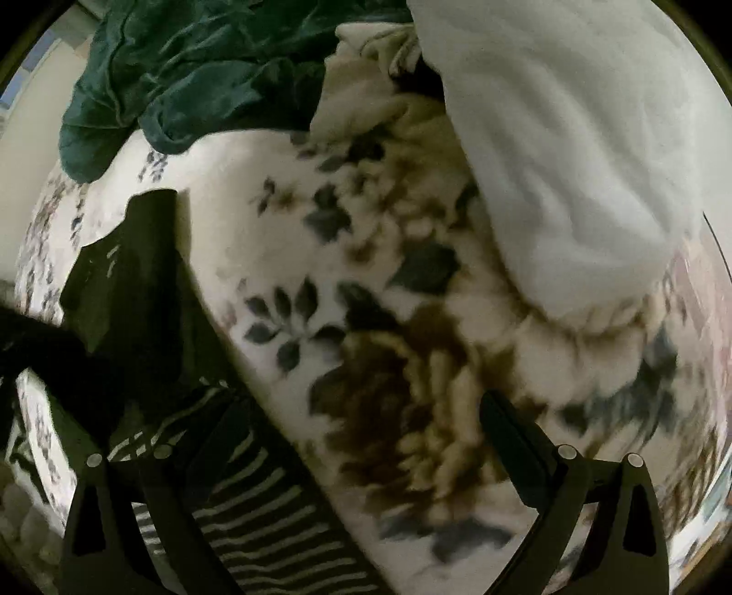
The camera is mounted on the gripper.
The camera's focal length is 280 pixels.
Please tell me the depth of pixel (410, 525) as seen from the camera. About 16.7 centimeters.
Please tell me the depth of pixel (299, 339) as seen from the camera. About 20.3 centimeters.
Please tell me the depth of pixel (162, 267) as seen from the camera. About 23.0 centimeters.
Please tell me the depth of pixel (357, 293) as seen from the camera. About 19.9 centimeters.
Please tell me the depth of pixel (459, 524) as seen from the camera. About 16.0 centimeters.
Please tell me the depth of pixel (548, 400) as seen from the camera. About 16.3 centimeters.
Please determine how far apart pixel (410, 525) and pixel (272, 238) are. About 25.4 centimeters.
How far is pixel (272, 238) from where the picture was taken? About 21.8 centimeters.
